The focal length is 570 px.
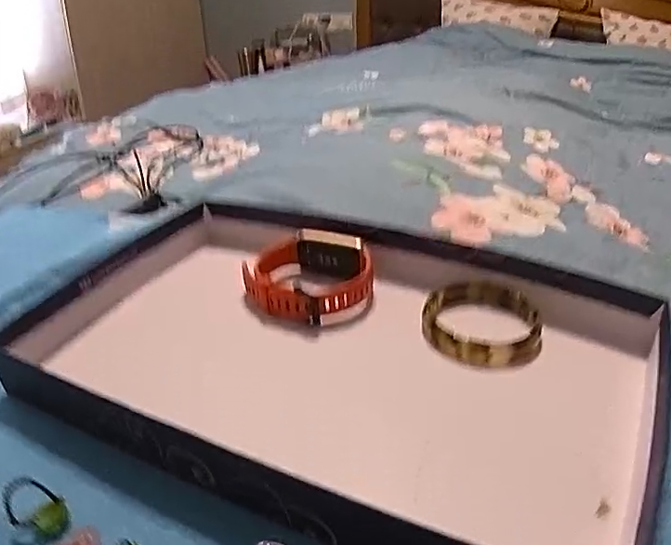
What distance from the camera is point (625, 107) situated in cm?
136.3

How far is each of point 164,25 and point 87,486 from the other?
2.872 metres

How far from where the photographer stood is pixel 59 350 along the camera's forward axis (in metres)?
0.289

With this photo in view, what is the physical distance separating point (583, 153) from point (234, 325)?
77.2 centimetres

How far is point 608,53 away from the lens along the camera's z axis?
1.650m

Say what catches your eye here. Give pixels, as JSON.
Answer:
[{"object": "white-lined tray", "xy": [650, 439]}, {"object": "orange watch band", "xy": [309, 277]}, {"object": "mottled bangle", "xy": [481, 325]}]

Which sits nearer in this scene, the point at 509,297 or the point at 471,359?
the point at 471,359

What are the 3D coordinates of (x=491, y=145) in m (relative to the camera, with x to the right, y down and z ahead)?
(0.220, -0.190, 0.790)

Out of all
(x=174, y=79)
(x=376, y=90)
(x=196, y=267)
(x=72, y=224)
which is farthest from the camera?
(x=174, y=79)

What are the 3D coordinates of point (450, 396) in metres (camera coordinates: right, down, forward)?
(0.051, 0.053, 0.244)

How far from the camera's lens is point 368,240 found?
33.8 cm

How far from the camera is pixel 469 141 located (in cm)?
76.9

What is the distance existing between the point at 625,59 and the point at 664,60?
5.07 inches

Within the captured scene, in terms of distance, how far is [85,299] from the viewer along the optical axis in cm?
30.7

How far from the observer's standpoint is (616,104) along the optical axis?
1.374 m

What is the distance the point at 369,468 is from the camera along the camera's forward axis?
20.8 centimetres

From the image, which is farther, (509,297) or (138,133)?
(138,133)

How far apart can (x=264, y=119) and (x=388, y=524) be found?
104.3cm
